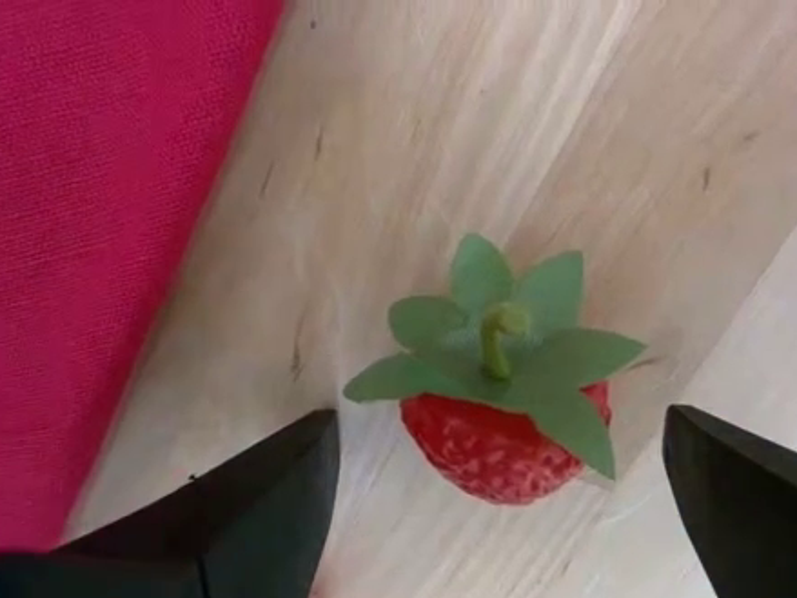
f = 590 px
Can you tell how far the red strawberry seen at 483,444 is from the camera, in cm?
The camera is separated from the red strawberry seen at 483,444 by 8.1 cm.
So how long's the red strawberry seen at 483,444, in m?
In real life, the red strawberry seen at 483,444 is about 0.024 m long.
